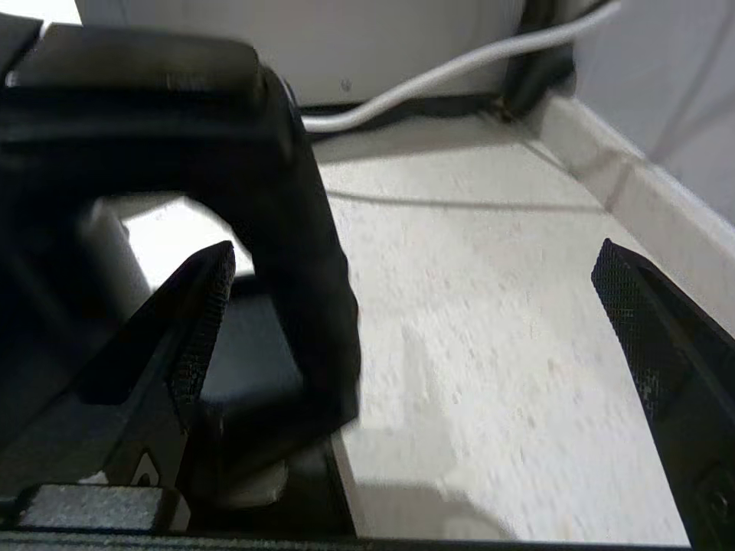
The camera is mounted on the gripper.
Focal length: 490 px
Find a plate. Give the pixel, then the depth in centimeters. I can't find the plate in this picture.
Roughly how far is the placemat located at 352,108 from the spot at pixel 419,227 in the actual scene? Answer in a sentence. This photo doesn't show any placemat.
